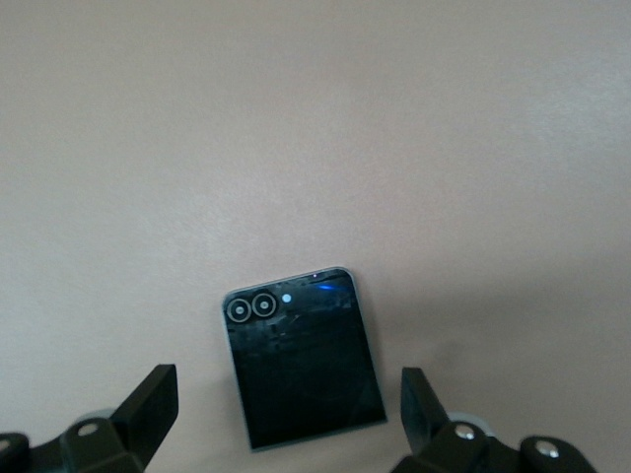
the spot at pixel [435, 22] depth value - 22.6 centimeters
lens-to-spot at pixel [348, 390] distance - 20.3 centimeters
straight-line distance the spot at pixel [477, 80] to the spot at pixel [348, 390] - 19.1 centimeters
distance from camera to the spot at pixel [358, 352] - 20.5 centimeters
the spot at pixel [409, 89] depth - 22.4 centimeters
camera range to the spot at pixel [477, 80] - 22.2 centimeters
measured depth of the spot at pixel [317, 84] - 22.7 centimeters
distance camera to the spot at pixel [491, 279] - 21.2 centimeters
